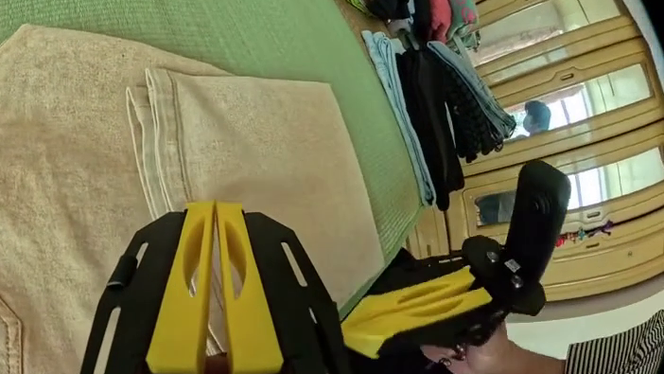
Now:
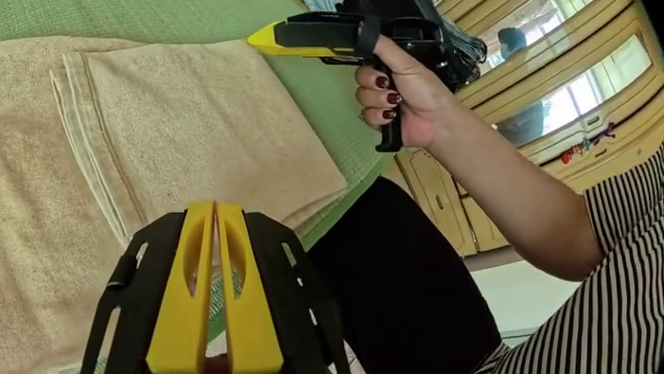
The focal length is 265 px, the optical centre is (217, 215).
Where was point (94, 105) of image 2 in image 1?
[177, 147]
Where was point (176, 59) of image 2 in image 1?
[267, 101]
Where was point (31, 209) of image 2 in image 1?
[97, 273]
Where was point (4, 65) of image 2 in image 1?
[65, 65]
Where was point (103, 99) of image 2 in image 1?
[188, 141]
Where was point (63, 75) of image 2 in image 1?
[145, 98]
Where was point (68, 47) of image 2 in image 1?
[152, 61]
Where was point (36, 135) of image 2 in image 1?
[104, 177]
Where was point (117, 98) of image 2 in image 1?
[205, 145]
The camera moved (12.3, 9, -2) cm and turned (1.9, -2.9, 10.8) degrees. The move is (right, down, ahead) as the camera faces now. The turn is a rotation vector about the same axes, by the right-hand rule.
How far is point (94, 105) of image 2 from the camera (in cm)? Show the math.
In image 1: (177, 147)
Lens distortion: too large to triangulate
Estimated depth ≈ 31.1 cm
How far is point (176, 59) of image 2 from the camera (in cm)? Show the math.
In image 1: (267, 101)
Lens distortion: too large to triangulate
Estimated depth ≈ 38.0 cm
